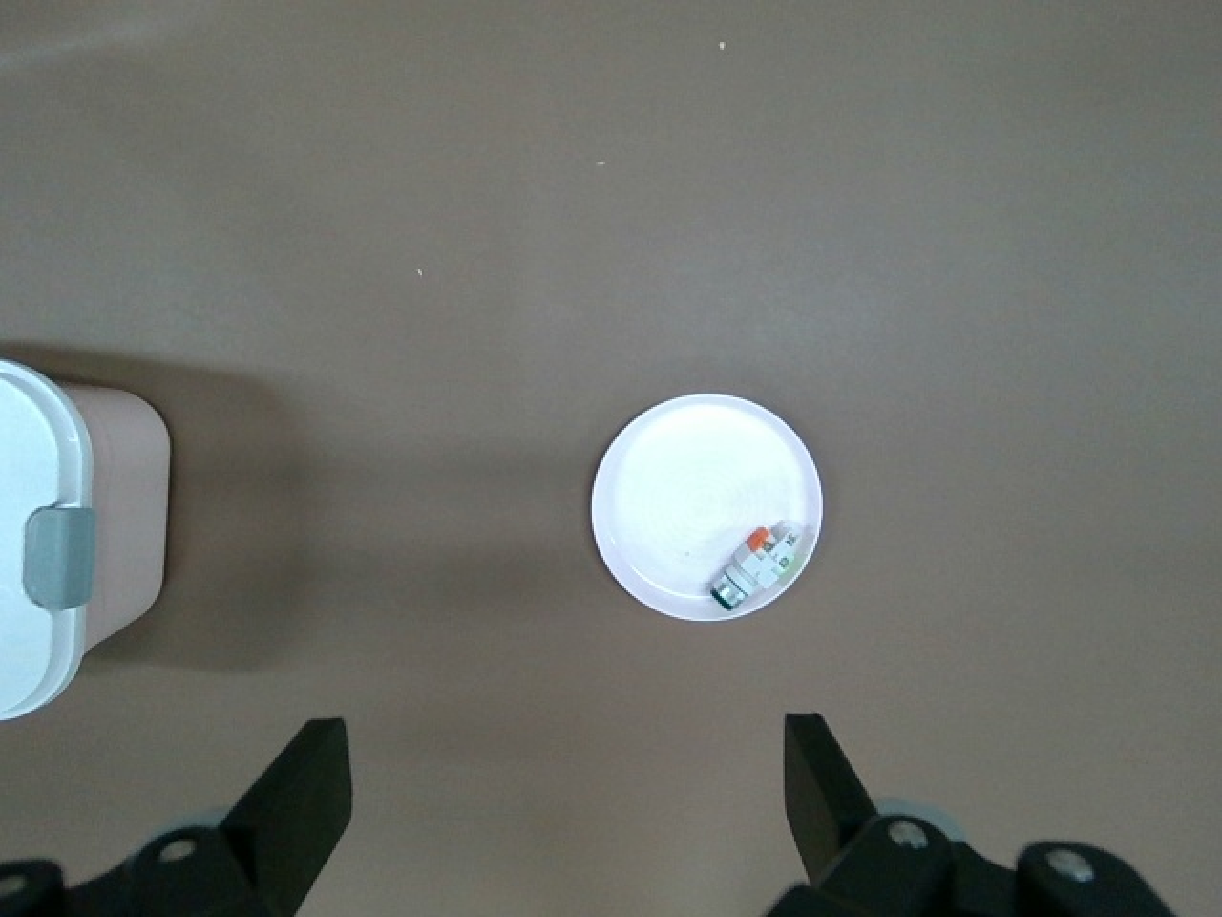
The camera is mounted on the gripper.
Tell me the width of the white plate near <707, 469> in the real world. [centimetres]
=> Just about 18.5 cm.
Give me the depth of the white plate near <707, 469>. [centimetres]
=> The depth is 60.3 cm.
